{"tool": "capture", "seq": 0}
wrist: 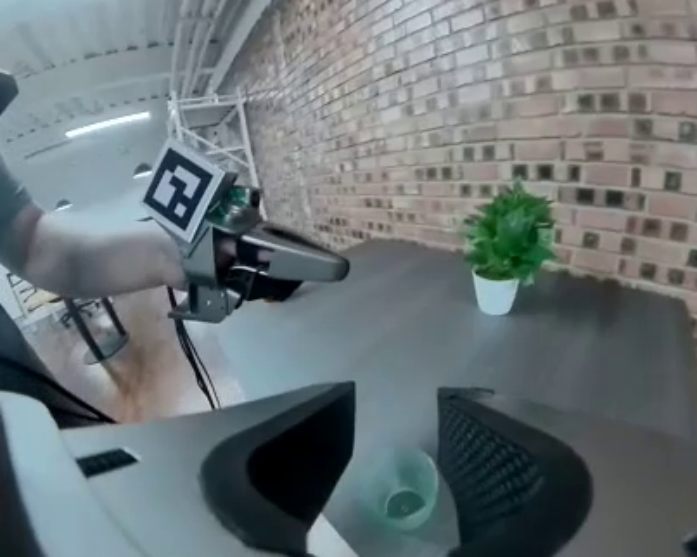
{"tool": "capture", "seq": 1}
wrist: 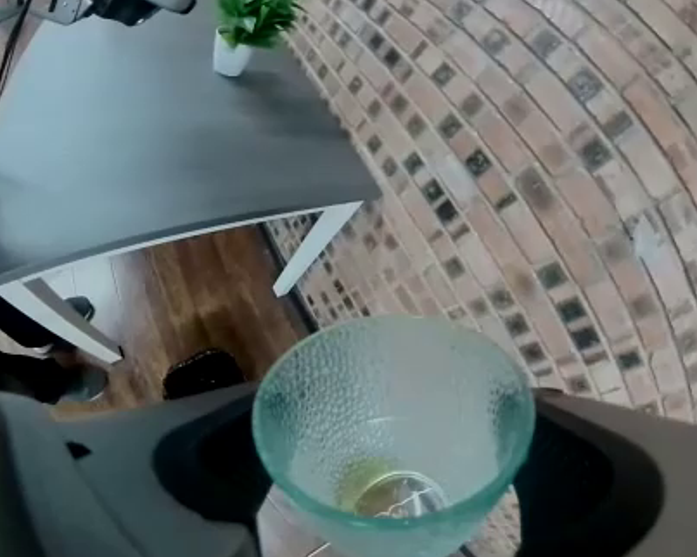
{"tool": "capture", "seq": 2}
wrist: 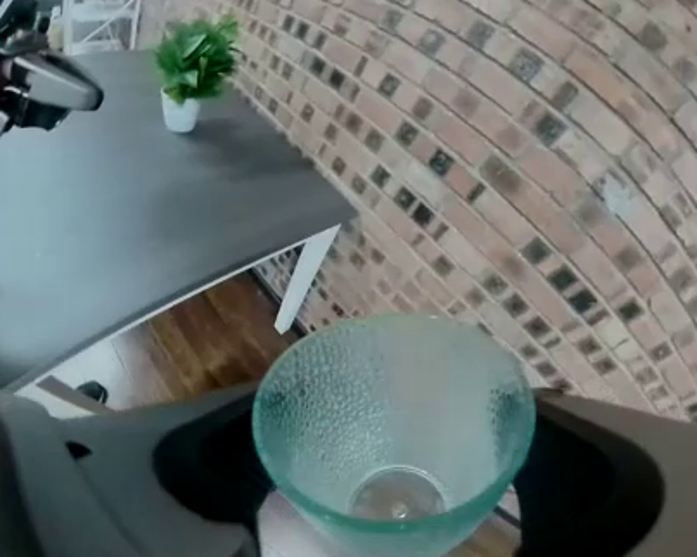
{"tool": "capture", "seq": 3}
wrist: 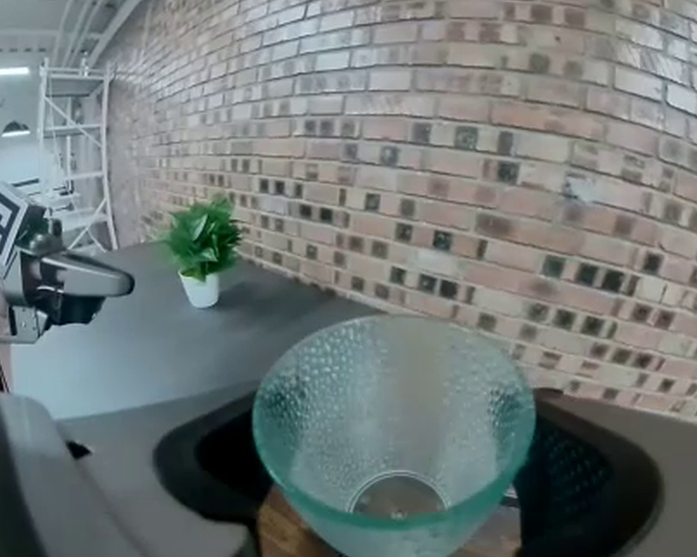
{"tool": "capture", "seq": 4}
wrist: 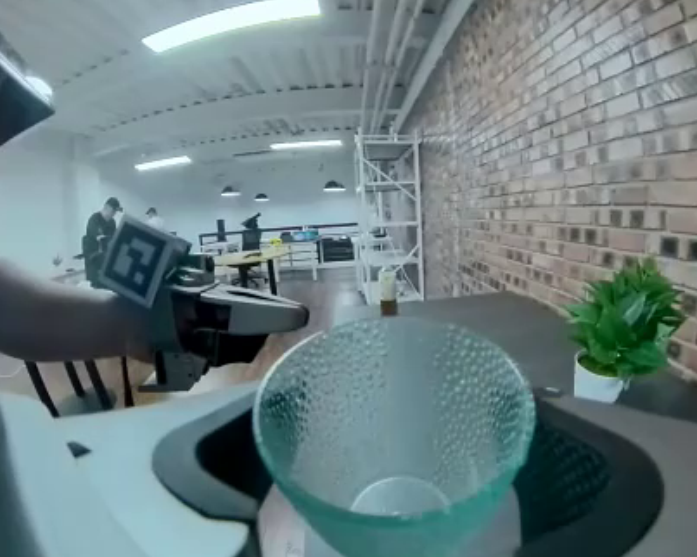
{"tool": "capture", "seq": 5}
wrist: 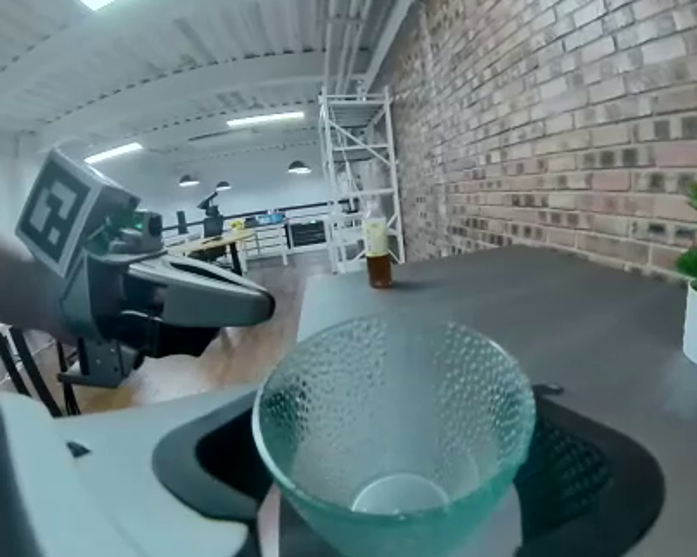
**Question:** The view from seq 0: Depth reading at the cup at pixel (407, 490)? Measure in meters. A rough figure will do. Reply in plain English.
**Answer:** The camera is 0.26 meters from the cup at pixel (407, 490).

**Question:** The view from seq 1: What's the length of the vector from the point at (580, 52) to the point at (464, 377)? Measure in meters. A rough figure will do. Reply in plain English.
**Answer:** It comes to 0.53 meters.

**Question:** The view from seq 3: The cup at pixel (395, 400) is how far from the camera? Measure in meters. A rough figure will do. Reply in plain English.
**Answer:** Approximately 0.09 meters.

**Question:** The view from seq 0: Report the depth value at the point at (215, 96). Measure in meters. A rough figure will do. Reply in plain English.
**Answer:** That's 1.92 meters.

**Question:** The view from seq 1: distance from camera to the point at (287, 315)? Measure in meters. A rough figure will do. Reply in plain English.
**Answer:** 1.19 meters.

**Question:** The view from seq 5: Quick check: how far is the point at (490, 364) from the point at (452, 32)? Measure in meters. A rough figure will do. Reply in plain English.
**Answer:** 1.57 meters

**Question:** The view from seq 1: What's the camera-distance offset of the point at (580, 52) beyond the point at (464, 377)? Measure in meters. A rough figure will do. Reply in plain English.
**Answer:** About 0.14 meters.

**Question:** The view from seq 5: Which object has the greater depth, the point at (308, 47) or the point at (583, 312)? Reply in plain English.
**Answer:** The point at (308, 47) is more distant.

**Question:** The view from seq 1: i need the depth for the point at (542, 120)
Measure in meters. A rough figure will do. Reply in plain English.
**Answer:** The depth is 0.32 meters.

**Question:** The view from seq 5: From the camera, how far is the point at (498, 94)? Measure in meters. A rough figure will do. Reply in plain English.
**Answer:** 0.77 meters, roughly.

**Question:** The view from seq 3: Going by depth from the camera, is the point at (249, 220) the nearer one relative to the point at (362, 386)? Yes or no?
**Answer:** no

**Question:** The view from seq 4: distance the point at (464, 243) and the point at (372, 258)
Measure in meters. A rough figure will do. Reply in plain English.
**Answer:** Straight line: 1.69 meters.

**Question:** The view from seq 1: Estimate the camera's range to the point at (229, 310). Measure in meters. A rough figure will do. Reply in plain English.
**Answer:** Close to 1.09 meters.

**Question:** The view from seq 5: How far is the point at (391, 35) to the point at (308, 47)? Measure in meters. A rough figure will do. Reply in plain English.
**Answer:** Close to 1.44 meters.

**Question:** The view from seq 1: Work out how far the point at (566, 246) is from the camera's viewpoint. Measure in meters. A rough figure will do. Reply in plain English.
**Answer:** Approximately 0.36 meters.

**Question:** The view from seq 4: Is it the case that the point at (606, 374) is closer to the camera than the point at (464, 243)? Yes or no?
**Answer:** yes

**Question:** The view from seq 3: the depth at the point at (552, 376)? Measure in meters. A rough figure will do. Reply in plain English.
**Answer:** Around 0.53 meters.

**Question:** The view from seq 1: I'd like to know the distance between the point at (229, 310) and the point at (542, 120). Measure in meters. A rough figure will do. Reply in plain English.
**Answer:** approx 1.20 meters

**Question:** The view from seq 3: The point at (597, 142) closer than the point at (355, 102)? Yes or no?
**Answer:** yes

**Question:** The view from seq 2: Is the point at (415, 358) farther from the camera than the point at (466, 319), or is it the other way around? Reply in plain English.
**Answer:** Probably the point at (466, 319).

